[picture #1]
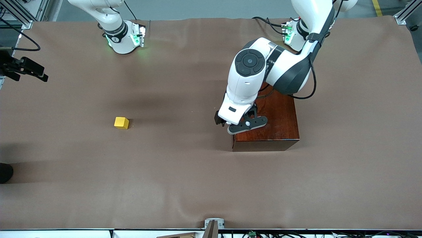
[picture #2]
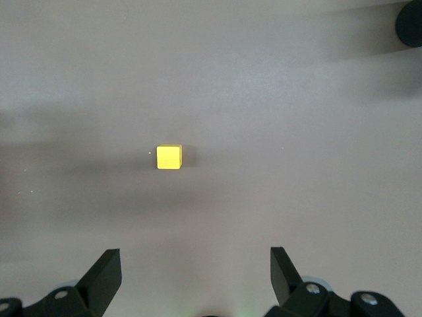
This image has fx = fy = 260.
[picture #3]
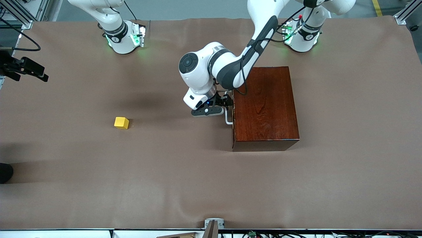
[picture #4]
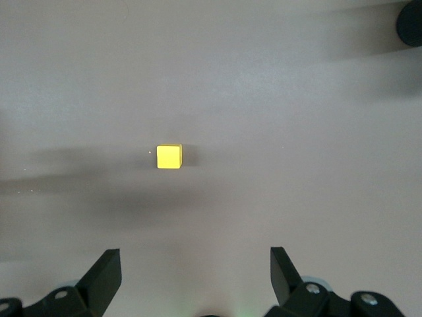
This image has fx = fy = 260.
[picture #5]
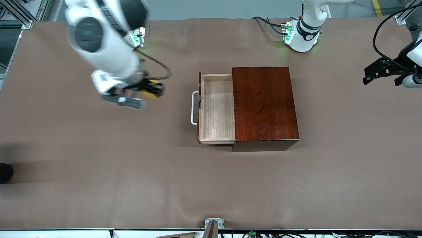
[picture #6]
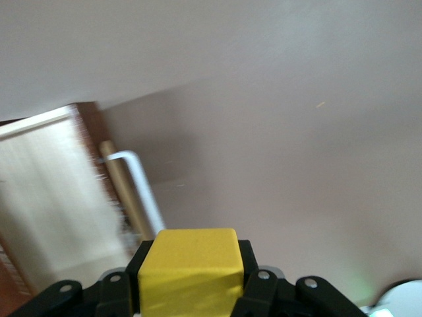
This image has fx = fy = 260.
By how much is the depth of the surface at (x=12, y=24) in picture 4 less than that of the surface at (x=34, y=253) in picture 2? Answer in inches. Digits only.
4.1
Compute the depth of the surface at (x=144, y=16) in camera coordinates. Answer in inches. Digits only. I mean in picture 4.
21.5
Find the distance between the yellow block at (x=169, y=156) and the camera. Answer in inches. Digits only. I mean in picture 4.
21.7
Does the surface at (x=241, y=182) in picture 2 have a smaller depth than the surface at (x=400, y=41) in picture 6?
No
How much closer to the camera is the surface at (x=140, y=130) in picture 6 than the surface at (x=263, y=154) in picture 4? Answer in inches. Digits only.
4.0
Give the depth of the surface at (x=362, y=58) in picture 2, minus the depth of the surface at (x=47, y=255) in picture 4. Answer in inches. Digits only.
-4.4
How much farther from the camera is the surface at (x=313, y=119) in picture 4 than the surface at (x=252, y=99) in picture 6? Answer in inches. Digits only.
4.1
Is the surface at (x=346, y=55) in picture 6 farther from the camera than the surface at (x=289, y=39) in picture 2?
No
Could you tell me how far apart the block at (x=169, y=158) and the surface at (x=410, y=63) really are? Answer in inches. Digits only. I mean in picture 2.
22.0
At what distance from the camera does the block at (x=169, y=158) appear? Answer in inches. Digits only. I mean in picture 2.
21.7
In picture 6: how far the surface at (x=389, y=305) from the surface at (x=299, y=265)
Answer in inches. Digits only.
8.8
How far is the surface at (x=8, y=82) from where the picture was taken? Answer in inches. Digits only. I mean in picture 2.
22.8
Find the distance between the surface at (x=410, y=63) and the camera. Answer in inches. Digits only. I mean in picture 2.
21.5
